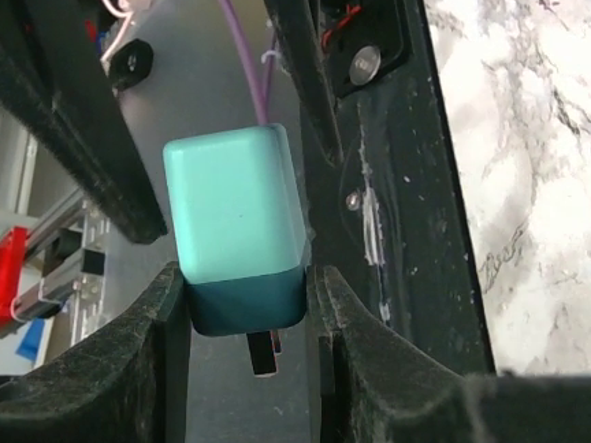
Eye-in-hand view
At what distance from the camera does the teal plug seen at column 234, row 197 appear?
It's about 5.0 inches away.

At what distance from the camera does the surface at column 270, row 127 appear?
It's about 5.1 inches away.

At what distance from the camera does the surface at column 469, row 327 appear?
It's about 12.7 inches away.

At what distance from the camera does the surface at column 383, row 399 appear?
It's about 2.5 inches away.

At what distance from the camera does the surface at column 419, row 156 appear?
It's about 14.9 inches away.

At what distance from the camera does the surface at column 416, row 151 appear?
It's about 15.0 inches away.

